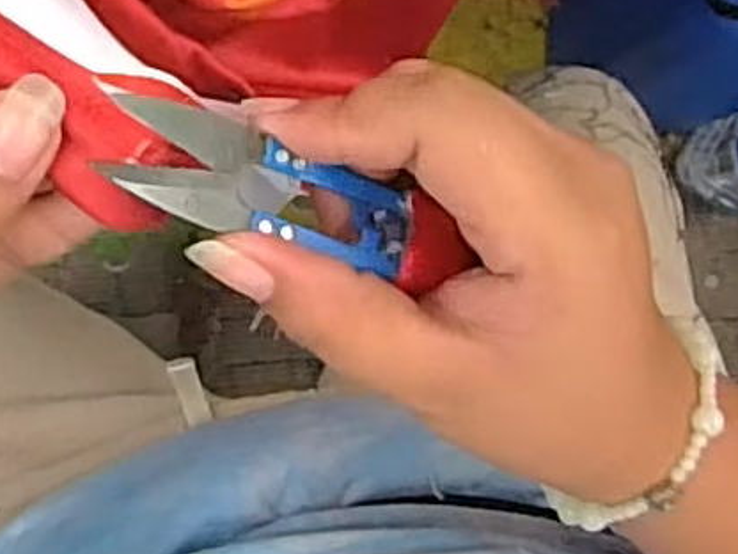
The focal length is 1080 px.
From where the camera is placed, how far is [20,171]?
209 millimetres

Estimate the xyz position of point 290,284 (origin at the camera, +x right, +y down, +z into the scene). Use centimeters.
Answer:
(-1.7, 0.2, 22.6)

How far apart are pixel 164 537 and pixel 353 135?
0.695 feet

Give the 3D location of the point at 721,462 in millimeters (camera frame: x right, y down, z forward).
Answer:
(88, 46, 269)

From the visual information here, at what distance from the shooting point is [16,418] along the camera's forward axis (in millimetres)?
482

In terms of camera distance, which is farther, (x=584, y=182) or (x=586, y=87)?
(x=586, y=87)

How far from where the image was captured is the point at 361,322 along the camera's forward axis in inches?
9.08

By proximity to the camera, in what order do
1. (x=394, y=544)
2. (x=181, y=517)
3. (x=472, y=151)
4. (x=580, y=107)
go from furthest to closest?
(x=580, y=107)
(x=181, y=517)
(x=394, y=544)
(x=472, y=151)

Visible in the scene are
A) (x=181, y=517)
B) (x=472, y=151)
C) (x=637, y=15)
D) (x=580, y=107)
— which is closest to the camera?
(x=472, y=151)

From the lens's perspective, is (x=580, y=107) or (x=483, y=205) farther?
(x=580, y=107)

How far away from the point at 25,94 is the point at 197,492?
0.21 meters

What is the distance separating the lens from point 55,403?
491mm

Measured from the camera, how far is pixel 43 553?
0.40 metres

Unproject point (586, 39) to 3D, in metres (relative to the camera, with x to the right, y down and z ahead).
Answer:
(0.198, -0.216, 0.986)

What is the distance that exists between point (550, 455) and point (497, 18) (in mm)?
888

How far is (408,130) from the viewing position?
21.7 centimetres

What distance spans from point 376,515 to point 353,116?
0.18 meters

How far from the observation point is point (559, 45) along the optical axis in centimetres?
104.3

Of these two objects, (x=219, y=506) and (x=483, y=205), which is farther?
(x=219, y=506)

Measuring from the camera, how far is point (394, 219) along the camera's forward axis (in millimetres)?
250

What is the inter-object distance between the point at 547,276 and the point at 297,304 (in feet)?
0.17

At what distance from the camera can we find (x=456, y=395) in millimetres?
238

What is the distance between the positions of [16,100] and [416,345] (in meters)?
0.10
